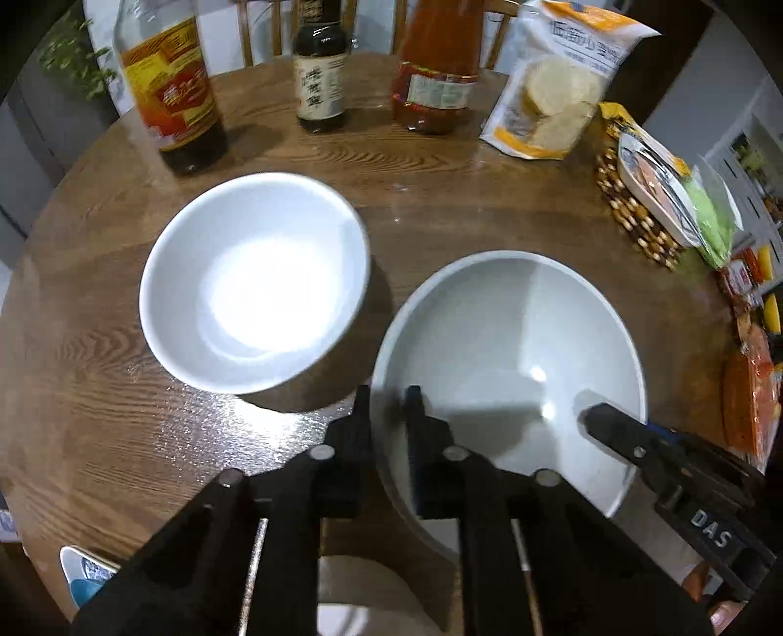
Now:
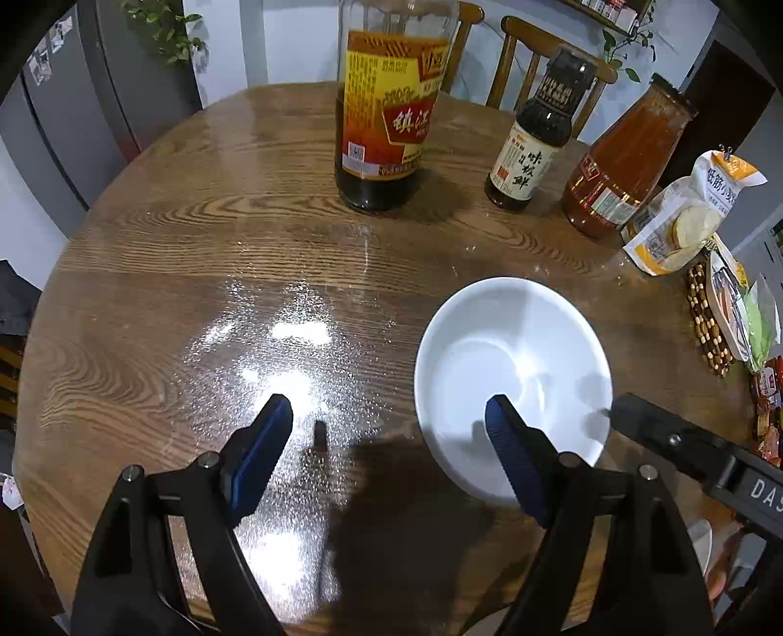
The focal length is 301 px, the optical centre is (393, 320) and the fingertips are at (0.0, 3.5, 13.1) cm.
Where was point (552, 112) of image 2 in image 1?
[316, 28]
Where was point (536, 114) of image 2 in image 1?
[303, 37]
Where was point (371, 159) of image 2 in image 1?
[166, 133]
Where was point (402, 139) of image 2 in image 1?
[177, 109]
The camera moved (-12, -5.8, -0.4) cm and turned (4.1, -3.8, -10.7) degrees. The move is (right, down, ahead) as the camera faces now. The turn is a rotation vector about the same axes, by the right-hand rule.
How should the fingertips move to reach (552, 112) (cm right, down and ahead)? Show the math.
In image 1: (316, 28)
Lens distortion: too large to triangulate
Depth ≈ 15.1 cm
Right of the camera ≈ 11.1 cm
Down from the camera ≈ -14.5 cm
Offset = (right, down, depth) − fingertips = (11.1, -14.5, 15.1) − (0.0, 3.5, 13.1) = (11.1, -18.0, 2.0) cm
Between the fingers? no
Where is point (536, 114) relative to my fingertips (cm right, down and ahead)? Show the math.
In image 1: (303, 37)
Lens distortion: too large to triangulate
Depth ≈ 15.8 cm
Right of the camera ≈ 10.2 cm
Down from the camera ≈ -14.5 cm
Offset = (right, down, depth) − fingertips = (10.2, -14.5, 15.8) − (0.0, 3.5, 13.1) = (10.2, -18.0, 2.7) cm
Between the fingers? no
